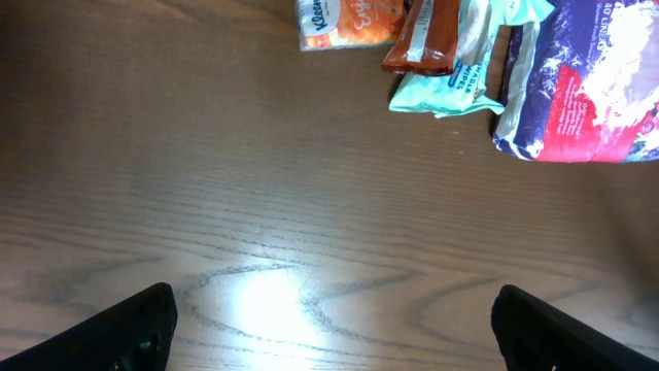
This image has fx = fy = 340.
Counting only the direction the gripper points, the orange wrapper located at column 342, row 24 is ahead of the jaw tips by 17.5 cm.
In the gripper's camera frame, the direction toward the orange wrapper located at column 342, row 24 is up.
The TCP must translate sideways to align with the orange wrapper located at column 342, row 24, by 0.7 cm right.
